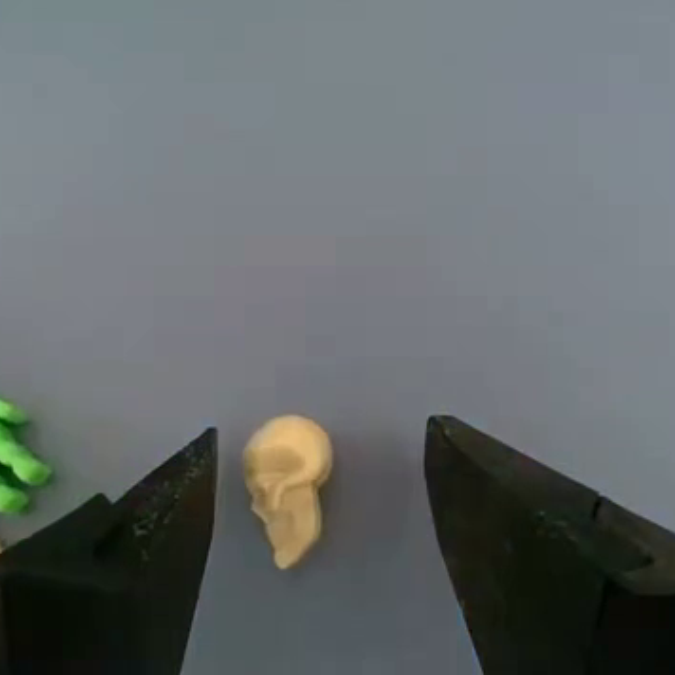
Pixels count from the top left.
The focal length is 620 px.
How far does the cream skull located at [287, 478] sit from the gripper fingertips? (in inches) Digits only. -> 0.3
